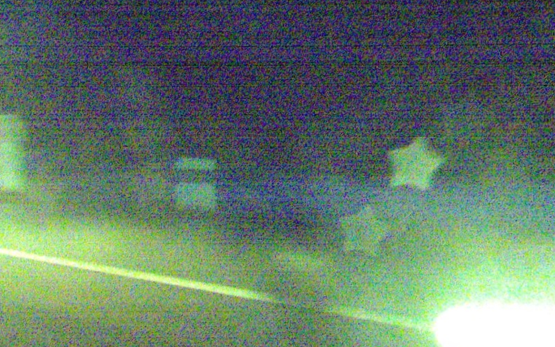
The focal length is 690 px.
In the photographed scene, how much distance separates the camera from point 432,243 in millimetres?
9630

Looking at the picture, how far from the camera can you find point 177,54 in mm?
20144

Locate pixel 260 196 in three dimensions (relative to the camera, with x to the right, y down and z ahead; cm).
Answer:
(-42, 49, 1545)

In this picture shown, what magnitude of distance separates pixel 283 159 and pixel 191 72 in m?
4.37

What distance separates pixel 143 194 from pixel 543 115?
29.5ft

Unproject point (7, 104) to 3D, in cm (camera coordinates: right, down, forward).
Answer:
(-977, -239, 2401)

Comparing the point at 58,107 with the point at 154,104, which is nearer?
the point at 154,104

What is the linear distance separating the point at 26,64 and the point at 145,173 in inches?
500

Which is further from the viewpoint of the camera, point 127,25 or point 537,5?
point 127,25

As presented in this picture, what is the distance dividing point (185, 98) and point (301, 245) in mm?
6044

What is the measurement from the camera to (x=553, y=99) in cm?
1608

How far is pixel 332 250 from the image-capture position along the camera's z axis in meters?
16.2

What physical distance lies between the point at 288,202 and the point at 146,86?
7658 millimetres

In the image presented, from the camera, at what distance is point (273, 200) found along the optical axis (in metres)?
15.1

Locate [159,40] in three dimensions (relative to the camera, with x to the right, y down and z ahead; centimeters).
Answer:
(-362, -395, 2074)

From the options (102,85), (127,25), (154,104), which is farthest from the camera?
(127,25)

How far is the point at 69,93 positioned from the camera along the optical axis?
21.5 m

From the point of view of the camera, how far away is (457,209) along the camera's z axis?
1343 centimetres

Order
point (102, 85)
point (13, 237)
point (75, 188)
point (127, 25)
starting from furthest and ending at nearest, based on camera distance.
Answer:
1. point (127, 25)
2. point (102, 85)
3. point (75, 188)
4. point (13, 237)

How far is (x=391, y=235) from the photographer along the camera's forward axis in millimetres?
10308

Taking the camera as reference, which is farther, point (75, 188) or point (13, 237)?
point (75, 188)

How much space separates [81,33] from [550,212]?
20.1m

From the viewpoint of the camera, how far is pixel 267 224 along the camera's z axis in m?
11.3
